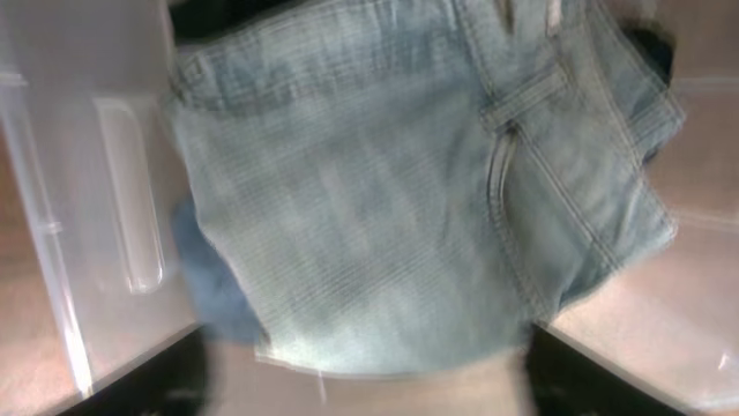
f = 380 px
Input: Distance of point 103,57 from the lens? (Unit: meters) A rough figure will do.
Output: 0.24 meters from the camera.
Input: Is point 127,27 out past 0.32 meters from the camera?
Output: no
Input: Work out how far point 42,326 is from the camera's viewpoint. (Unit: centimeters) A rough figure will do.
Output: Estimated at 27 centimeters.
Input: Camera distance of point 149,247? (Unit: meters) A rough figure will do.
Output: 0.27 meters.
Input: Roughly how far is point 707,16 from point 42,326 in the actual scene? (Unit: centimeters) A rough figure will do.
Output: Straight line: 57 centimeters.
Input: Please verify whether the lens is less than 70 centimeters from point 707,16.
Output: yes
